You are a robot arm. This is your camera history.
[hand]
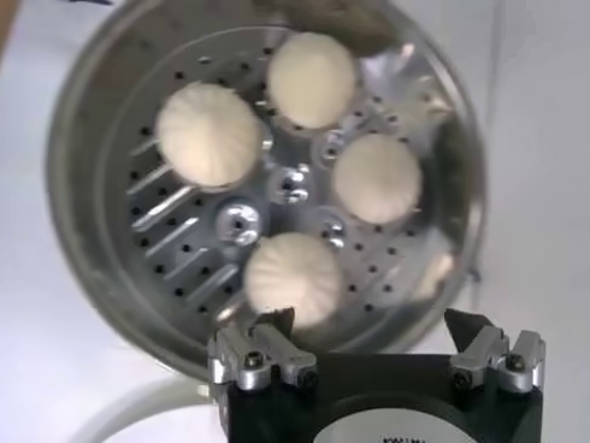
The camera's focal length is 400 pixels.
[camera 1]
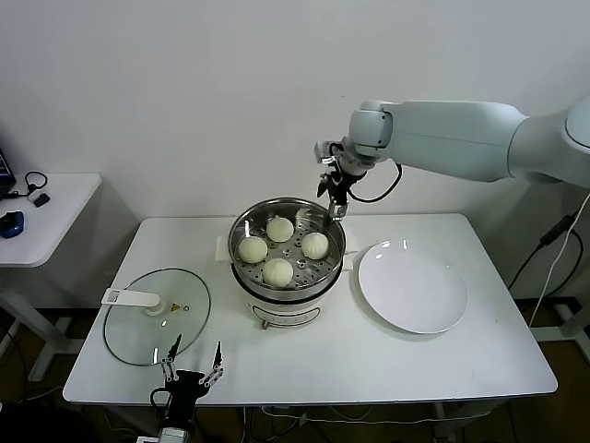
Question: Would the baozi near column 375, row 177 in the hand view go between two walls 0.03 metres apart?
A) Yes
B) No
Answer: B) No

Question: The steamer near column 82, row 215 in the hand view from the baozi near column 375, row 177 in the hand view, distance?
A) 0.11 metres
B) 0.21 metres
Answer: B) 0.21 metres

